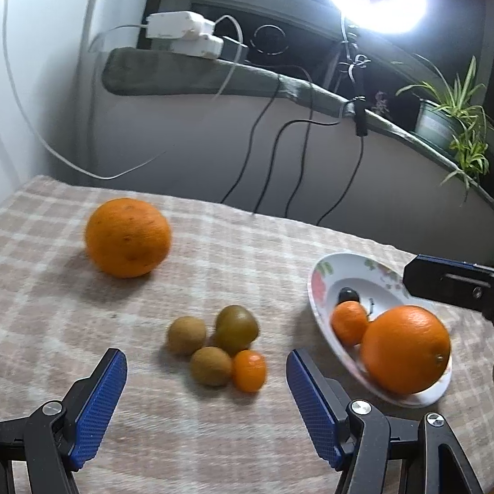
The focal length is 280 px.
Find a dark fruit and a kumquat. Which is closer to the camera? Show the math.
Dark fruit: pixel (347, 293), depth ≈ 23.7 cm
Kumquat: pixel (248, 370), depth ≈ 16.8 cm
Depths: 16.8 < 23.7
Closer: kumquat
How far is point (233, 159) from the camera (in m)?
0.447
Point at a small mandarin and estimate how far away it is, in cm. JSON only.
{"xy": [349, 322], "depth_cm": 19.6}
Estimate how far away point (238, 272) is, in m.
0.266
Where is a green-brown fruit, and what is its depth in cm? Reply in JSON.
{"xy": [236, 329], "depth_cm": 18.6}
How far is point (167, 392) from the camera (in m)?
0.163
